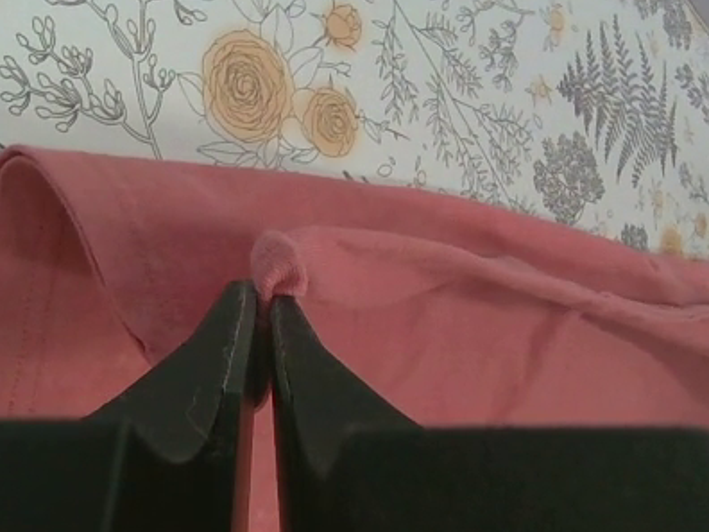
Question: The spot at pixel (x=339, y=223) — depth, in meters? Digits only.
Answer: 0.241

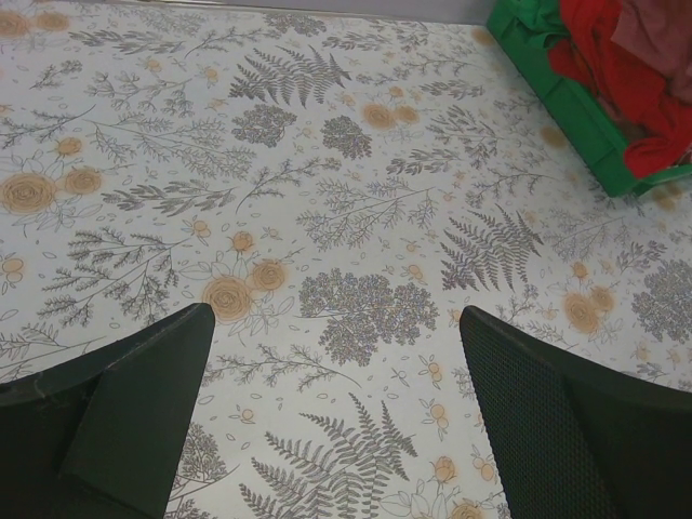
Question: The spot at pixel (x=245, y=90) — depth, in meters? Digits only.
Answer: 0.458

